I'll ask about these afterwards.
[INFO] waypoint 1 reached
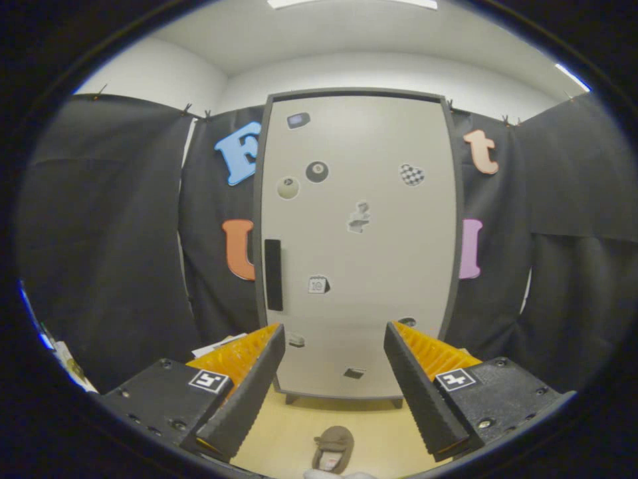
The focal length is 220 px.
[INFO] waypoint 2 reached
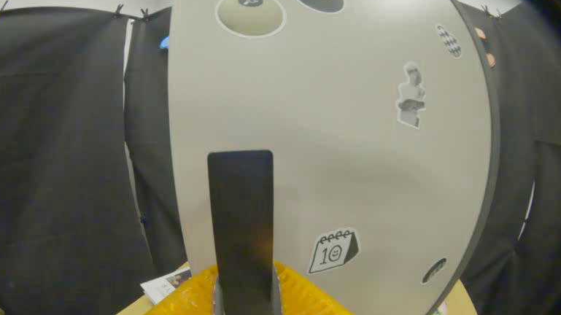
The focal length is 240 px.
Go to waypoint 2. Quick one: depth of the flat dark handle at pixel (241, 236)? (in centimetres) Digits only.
10.8
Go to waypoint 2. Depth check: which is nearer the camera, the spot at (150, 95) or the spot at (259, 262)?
spot at (259, 262)
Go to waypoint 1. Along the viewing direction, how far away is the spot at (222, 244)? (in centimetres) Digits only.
93.3
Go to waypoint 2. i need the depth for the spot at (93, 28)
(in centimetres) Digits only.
67.5
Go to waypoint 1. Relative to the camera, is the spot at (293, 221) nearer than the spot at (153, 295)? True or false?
True
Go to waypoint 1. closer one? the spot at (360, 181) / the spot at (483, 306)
spot at (360, 181)
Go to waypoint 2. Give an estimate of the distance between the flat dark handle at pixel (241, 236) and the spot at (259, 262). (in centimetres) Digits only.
2.0
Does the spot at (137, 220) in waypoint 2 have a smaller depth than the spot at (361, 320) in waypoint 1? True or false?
False
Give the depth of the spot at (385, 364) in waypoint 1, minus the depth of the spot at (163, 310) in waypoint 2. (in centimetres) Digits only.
31.6
